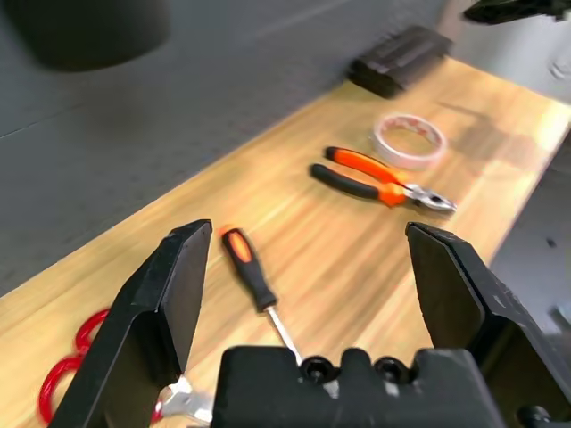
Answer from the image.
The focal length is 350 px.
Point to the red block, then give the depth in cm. Can't see any red block.
I'm trying to figure out if the spot at pixel (250, 110) or the screwdriver is closer to the camera. Which? The screwdriver.
depth of the spot at pixel (21, 202) 25.3 centimeters.
